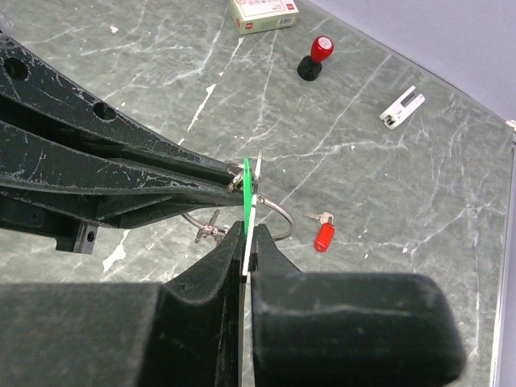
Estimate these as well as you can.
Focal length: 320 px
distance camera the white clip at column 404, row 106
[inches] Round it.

23 in

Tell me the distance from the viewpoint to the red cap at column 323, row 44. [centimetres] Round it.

51 cm

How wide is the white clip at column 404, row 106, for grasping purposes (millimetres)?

37 mm

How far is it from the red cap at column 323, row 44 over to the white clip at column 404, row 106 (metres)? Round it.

0.20 m

